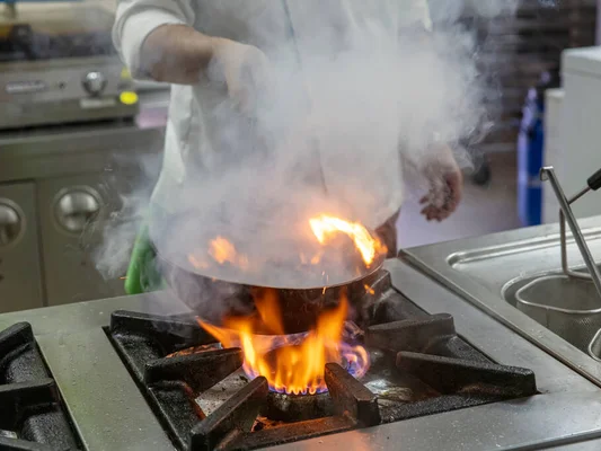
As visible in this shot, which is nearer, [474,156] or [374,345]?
[374,345]

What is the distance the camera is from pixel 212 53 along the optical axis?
144 centimetres

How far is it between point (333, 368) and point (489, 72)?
11.6 feet

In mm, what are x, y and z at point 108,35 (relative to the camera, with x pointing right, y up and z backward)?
(-592, 587, -2741)

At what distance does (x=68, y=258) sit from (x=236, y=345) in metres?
1.60

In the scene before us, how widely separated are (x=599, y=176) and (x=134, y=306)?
2.37 ft

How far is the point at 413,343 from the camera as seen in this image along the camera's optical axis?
1.16 m

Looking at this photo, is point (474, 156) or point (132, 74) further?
point (474, 156)

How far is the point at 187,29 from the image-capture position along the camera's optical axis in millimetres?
1522

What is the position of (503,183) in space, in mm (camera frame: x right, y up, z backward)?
(1146, 239, -4992)

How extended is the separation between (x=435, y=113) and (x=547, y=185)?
65.3 inches

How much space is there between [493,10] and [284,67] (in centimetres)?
82

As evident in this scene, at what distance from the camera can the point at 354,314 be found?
1180mm

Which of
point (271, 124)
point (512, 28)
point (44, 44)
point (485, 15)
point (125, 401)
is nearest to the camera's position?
point (125, 401)

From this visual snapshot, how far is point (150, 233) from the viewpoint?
4.99 feet

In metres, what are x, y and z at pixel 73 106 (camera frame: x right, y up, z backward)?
(-0.68, 0.36, -2.68)

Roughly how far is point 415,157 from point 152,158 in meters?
1.11

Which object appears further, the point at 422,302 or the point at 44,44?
the point at 44,44

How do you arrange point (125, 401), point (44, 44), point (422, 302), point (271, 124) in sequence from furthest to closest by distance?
point (44, 44)
point (271, 124)
point (422, 302)
point (125, 401)

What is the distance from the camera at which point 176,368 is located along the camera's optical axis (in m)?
1.06

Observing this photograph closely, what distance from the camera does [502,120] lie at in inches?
195

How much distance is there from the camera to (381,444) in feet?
3.02

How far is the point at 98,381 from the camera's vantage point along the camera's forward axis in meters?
1.08
